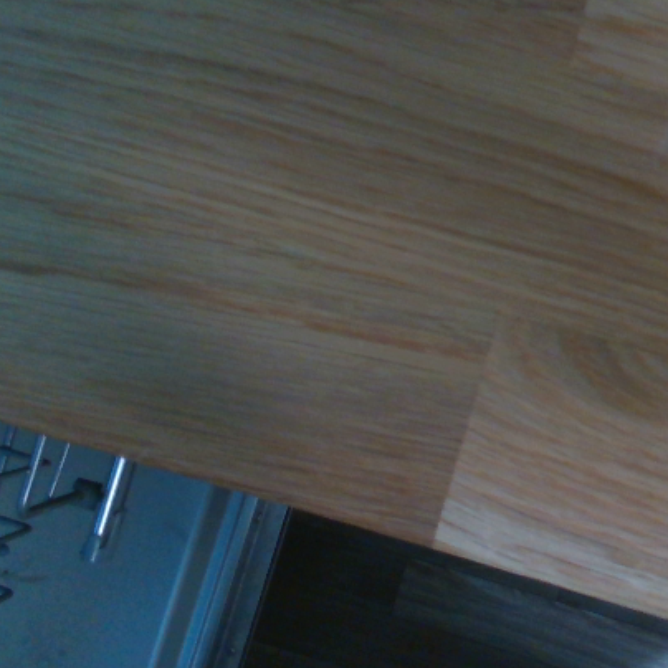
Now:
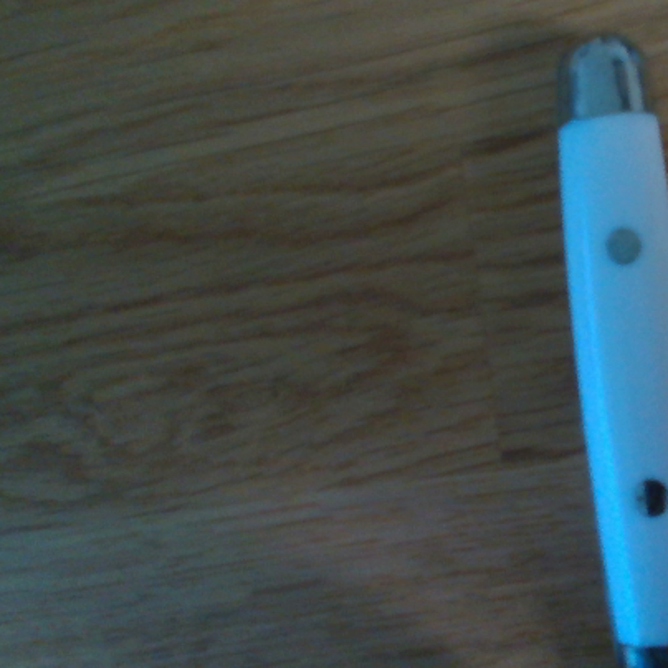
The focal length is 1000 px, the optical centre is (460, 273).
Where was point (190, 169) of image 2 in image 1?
out of view
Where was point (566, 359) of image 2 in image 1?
out of view
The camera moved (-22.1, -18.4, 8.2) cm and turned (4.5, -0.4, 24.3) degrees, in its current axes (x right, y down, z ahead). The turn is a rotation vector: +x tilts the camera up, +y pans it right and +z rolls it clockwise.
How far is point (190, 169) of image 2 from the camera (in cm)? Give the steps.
In image 1: out of view, so can't triangulate
Depth by eye ≈ 15.7 cm
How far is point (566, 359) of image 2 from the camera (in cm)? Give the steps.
In image 1: out of view, so can't triangulate
Depth by eye ≈ 15.0 cm
